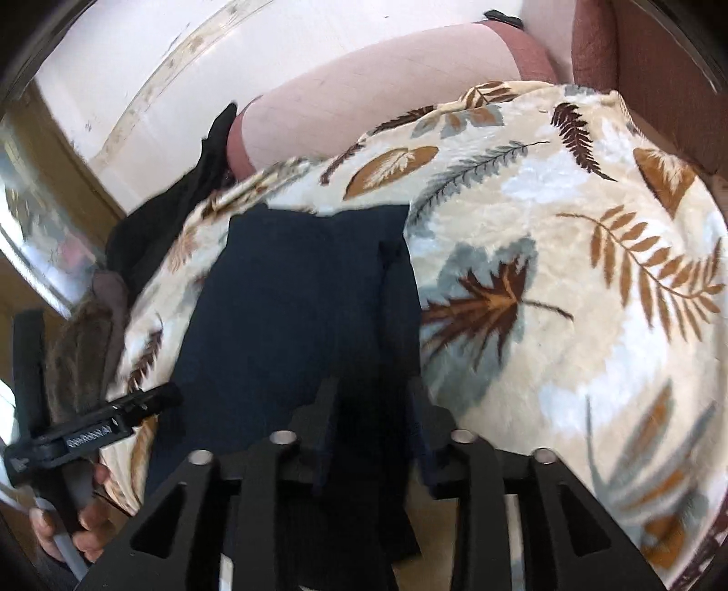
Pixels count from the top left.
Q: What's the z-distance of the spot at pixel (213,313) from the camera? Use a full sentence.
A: Measured from the camera, the spot at pixel (213,313) is 7.9 in away.
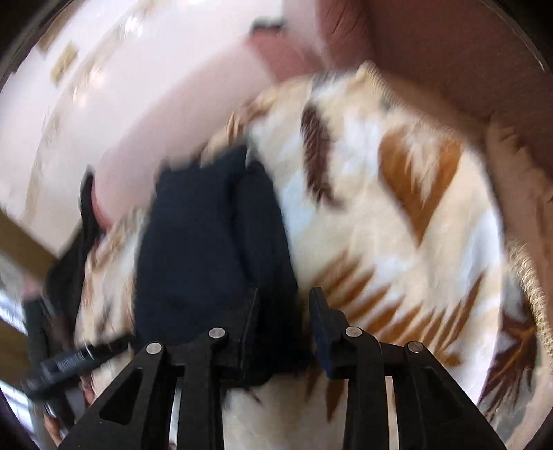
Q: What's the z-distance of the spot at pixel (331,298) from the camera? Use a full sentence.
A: Measured from the camera, the spot at pixel (331,298) is 6.7 in away.
